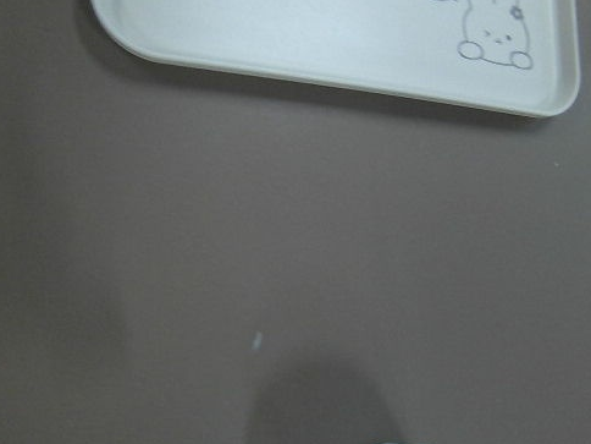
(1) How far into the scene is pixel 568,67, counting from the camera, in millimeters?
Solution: Approx. 382 millimeters.
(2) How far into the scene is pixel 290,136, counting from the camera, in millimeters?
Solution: Approx. 306 millimeters.
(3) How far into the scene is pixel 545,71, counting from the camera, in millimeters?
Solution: Approx. 381 millimeters.
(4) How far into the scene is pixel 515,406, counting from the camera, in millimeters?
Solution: Approx. 332 millimeters.
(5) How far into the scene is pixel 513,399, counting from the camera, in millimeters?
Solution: Approx. 332 millimeters.
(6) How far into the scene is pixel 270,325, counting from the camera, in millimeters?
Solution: Approx. 285 millimeters.
